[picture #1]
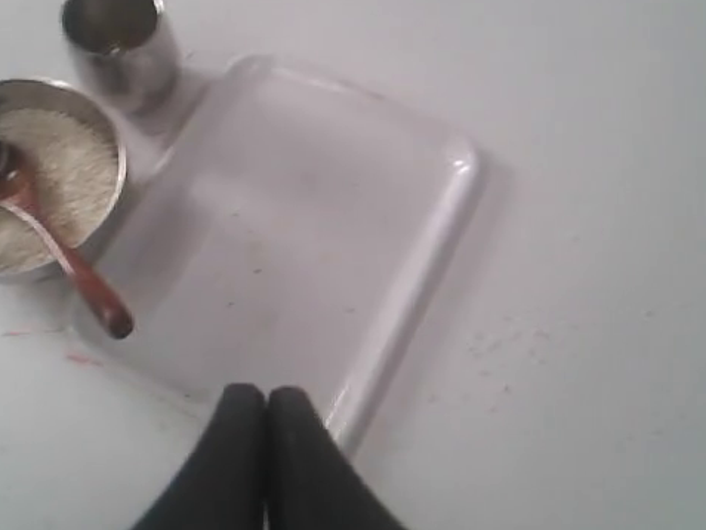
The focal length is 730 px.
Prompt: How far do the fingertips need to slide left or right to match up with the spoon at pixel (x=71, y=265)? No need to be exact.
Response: I'd say 11cm left.

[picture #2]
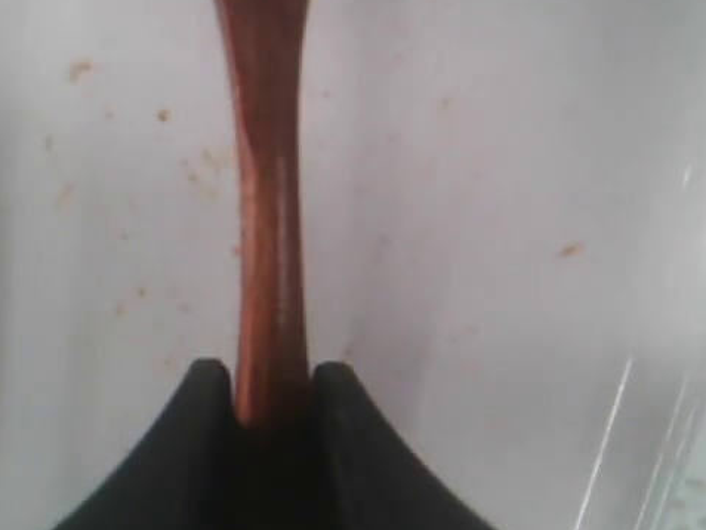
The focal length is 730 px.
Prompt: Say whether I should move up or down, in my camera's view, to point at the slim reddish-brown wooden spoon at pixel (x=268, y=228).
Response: Looks like up.

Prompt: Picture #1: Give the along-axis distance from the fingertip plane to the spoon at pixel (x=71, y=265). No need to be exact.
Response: Around 30cm forward.

